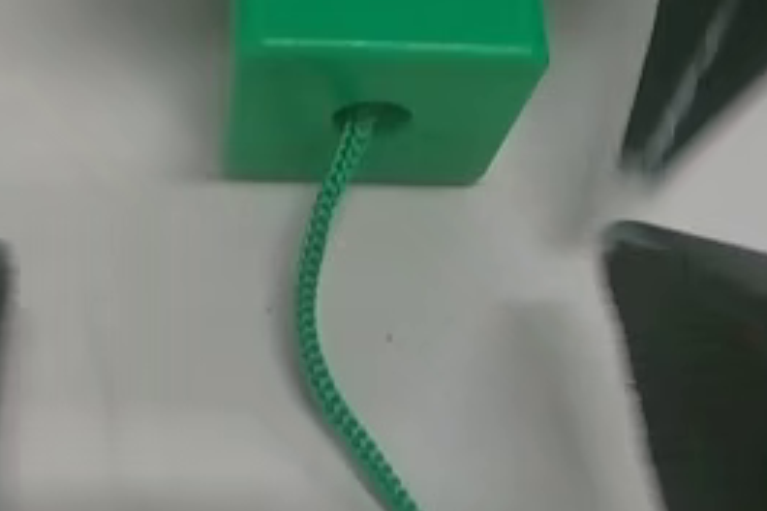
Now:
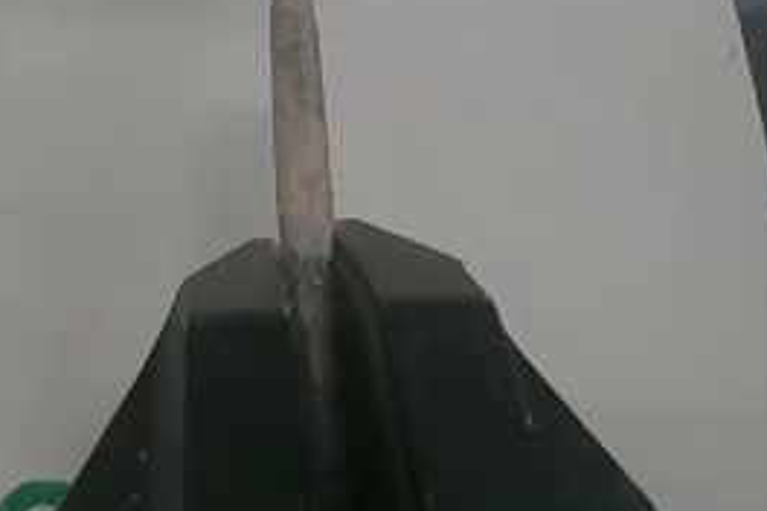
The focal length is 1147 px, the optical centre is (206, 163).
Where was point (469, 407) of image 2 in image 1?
on the gripper
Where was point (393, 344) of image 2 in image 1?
on the gripper
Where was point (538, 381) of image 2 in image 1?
on the gripper
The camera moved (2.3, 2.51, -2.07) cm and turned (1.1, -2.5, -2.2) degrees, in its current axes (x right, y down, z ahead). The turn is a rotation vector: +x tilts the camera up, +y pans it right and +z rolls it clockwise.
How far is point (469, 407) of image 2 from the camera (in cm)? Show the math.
In image 1: it moves with the camera, so can't triangulate
Estimated depth: about 6.8 cm
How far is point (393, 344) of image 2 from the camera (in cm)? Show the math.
In image 1: it moves with the camera, so can't triangulate
Estimated depth: about 7.2 cm
